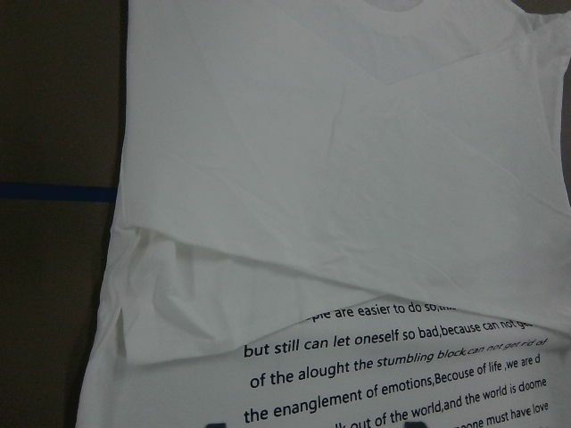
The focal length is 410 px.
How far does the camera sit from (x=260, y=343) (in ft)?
0.983

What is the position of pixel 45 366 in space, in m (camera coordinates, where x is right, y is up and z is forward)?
(-0.143, -0.090, 0.246)

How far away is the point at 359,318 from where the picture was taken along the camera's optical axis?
336mm

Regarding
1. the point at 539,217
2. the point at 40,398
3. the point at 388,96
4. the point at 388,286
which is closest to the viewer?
the point at 40,398

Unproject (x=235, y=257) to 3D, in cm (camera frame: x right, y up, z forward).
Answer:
(-3.7, -3.0, 30.1)

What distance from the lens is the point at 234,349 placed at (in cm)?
29.1

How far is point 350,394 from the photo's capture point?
0.323 metres

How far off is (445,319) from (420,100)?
0.207 metres

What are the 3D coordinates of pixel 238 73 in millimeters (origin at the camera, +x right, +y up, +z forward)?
(-37, 113, 328)

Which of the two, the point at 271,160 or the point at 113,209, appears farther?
the point at 271,160

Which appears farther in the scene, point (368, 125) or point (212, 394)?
point (368, 125)

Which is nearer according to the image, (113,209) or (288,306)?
(113,209)

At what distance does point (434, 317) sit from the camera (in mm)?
364

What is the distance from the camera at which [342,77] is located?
369mm

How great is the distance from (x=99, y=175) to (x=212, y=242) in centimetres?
8.8

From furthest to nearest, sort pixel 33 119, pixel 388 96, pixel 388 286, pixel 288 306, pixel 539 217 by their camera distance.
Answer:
pixel 539 217, pixel 388 96, pixel 388 286, pixel 288 306, pixel 33 119

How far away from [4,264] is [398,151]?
1.032 feet

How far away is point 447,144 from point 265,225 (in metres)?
0.210

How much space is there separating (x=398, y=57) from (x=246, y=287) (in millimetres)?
266

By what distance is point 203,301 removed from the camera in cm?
28.5

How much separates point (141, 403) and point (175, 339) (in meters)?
0.043

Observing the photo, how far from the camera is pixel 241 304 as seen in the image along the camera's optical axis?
0.296 metres

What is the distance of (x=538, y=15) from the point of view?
0.507m
